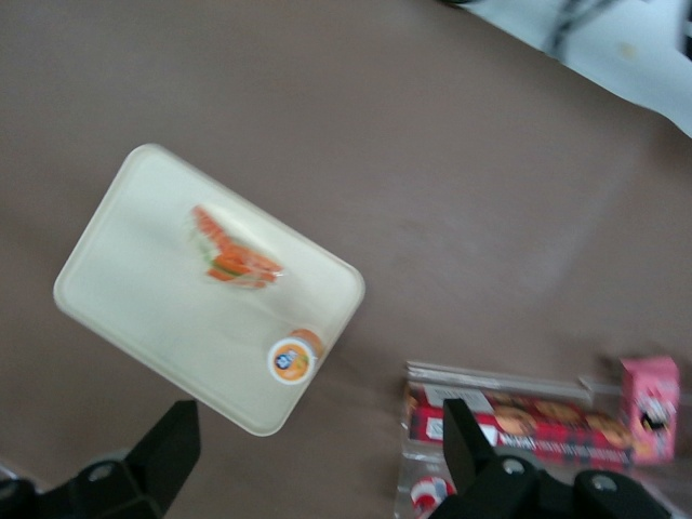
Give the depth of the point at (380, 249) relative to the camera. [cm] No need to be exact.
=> 56 cm
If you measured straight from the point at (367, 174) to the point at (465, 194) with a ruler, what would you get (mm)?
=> 134 mm
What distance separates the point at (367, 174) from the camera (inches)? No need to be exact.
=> 22 in
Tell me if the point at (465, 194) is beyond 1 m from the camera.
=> no
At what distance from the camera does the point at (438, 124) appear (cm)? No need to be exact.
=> 56 cm
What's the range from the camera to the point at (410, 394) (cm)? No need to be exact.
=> 50 cm
